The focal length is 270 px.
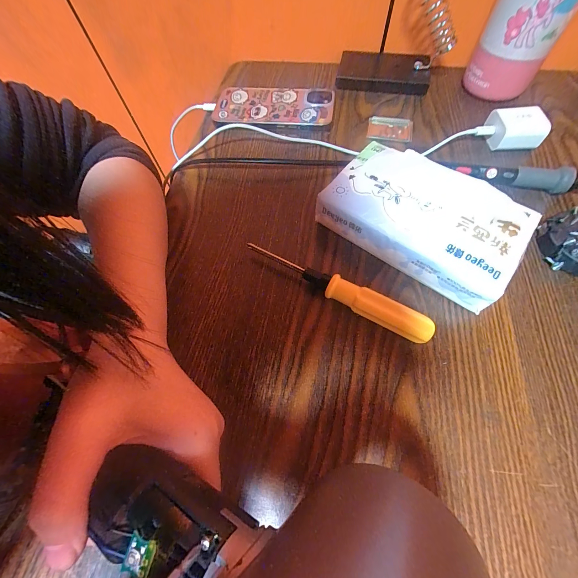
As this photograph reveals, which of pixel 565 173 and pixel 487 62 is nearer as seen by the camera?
pixel 565 173

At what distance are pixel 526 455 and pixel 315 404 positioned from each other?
0.132 metres

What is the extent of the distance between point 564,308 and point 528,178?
0.121 meters

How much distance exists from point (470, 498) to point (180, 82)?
676 mm

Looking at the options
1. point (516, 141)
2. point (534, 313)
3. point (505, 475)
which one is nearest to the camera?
point (505, 475)

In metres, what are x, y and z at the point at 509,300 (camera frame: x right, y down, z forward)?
(0.173, 0.009, 0.212)

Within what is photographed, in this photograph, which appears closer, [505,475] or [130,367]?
[130,367]

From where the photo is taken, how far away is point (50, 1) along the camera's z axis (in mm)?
451

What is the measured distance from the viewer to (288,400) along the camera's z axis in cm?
19.0

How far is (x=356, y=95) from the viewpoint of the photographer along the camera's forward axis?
0.322 m

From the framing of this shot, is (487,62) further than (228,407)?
Yes

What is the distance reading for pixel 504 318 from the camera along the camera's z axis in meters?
0.206

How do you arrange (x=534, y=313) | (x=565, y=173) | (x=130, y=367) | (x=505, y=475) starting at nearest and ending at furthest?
(x=130, y=367) < (x=505, y=475) < (x=534, y=313) < (x=565, y=173)

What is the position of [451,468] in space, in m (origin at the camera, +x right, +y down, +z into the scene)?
(0.100, 0.111, 0.167)

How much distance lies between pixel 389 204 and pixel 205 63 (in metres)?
0.392

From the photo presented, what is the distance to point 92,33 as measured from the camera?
1.531 feet

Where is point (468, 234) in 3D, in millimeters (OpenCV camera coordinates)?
(126, -39, 190)

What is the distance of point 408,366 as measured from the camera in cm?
19.5

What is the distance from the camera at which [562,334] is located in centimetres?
19.8

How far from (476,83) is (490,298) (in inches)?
10.58

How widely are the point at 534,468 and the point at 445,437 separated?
0.167 ft

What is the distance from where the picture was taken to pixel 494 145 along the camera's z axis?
0.274m

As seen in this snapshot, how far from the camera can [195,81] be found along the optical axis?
18.66 inches
